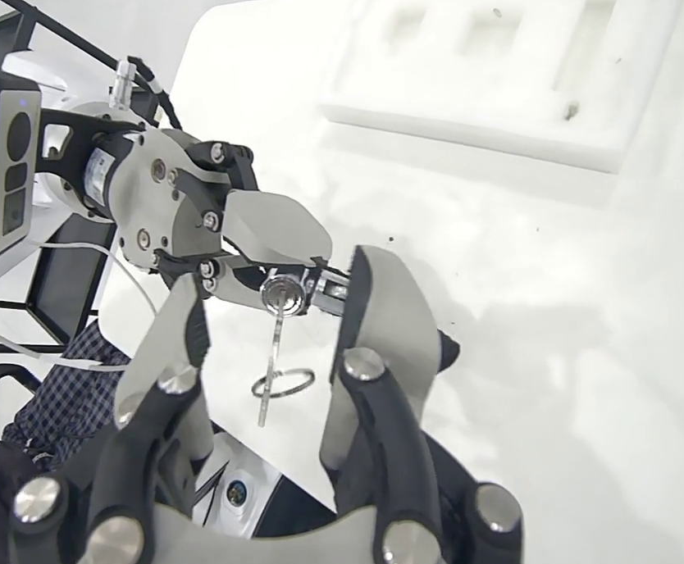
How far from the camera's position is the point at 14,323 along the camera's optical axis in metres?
1.865

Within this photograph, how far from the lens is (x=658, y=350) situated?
1.085 feet

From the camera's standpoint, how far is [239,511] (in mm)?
730

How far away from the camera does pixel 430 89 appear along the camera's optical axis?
15.94 inches

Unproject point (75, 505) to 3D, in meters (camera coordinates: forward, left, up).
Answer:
(0.064, 0.049, -0.042)

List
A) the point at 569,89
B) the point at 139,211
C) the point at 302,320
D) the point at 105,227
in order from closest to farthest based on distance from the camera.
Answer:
the point at 139,211 → the point at 569,89 → the point at 302,320 → the point at 105,227

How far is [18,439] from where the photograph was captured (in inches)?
28.26

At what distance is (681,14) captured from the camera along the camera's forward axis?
0.351m

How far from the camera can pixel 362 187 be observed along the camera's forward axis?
0.459 m

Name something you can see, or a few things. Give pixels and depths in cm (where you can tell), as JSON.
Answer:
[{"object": "key", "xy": [275, 335]}, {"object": "keyhole", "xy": [281, 292], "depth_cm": 16.3}]

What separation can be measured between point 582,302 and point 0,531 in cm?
93.9

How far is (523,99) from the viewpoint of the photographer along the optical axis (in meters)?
0.368

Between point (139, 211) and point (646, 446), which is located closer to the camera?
point (139, 211)

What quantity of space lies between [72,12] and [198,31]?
2.430m

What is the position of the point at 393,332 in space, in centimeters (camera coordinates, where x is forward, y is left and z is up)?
(9.4, -1.1, -1.2)

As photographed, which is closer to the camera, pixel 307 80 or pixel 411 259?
pixel 411 259

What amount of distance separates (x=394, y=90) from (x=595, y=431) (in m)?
0.368

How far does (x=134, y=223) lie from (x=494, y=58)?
367 mm
